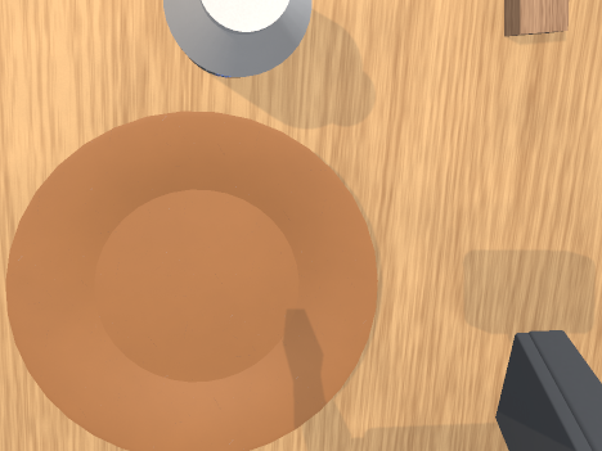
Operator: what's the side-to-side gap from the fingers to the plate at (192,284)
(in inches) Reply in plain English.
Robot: 1.6 in left, more or less.
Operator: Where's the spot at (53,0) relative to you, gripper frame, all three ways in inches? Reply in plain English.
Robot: The fingertips need to go 4.3 in left, 0.8 in up and 9.7 in forward.
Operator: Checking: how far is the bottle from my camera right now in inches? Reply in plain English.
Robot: About 7.3 in from the camera.
